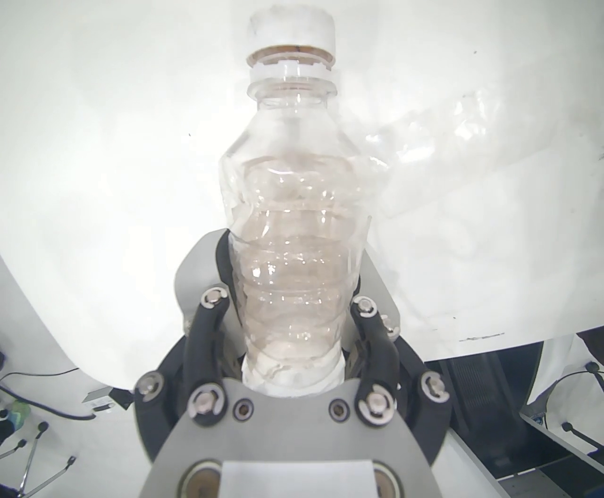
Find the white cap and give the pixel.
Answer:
[291,29]

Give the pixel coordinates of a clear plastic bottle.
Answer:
(293,189)

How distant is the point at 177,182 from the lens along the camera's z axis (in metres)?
0.130

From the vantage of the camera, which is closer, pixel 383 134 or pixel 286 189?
pixel 286 189

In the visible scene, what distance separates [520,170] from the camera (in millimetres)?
123

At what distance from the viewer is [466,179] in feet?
0.415

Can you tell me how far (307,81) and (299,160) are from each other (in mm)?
29

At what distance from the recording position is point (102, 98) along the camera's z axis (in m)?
0.114

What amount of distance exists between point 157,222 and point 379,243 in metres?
0.141

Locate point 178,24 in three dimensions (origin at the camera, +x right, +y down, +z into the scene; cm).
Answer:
(-5.7, -11.3, 10.2)

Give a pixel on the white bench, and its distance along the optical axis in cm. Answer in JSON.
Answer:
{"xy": [94, 142], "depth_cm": 12.2}

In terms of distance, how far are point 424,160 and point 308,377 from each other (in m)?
0.131

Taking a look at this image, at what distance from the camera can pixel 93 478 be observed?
154.5 cm

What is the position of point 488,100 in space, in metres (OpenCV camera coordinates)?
(0.104, -0.081, 0.111)

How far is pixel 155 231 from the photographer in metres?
0.142

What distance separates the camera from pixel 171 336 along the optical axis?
17.7 cm

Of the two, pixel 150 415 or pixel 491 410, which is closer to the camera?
pixel 150 415

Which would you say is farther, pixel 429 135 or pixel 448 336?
pixel 448 336

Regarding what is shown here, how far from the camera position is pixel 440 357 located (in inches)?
7.07

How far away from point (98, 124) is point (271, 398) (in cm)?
16.3
